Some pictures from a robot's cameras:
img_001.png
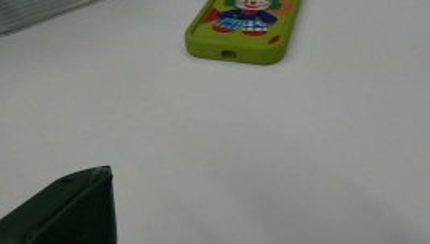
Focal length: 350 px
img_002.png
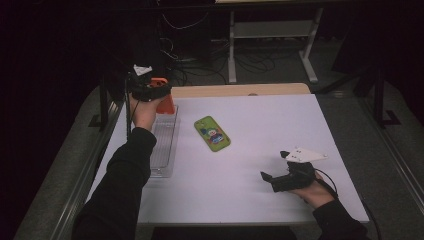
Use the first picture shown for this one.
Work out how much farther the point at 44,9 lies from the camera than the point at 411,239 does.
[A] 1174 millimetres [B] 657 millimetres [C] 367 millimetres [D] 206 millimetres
D
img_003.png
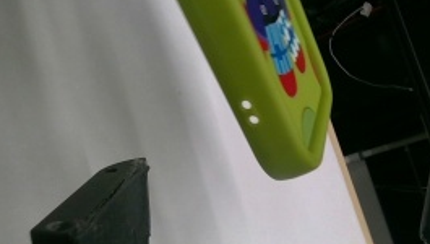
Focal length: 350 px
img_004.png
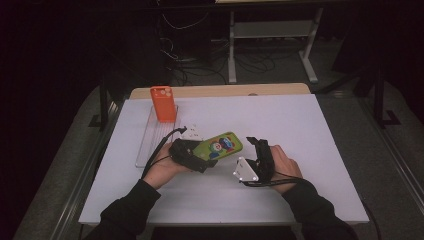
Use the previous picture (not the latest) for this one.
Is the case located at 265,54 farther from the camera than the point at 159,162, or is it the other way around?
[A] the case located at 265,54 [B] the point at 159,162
B
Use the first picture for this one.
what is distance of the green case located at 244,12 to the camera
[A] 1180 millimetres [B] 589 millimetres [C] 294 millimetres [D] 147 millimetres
C
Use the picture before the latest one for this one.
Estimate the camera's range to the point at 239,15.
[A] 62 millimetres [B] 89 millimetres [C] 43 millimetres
B
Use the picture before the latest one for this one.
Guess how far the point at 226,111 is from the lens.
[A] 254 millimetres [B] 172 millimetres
A
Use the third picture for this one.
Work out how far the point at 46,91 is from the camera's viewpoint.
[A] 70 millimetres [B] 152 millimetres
B
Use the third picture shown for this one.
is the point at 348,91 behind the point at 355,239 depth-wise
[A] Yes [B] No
A
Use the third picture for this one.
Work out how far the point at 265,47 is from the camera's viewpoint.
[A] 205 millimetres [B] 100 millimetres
B
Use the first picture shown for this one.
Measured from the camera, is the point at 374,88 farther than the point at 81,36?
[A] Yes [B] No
B
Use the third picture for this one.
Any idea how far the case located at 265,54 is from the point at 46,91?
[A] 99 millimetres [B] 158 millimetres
A
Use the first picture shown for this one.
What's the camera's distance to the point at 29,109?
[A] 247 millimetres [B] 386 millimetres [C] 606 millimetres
A
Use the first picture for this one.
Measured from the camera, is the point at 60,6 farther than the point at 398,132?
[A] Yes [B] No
A
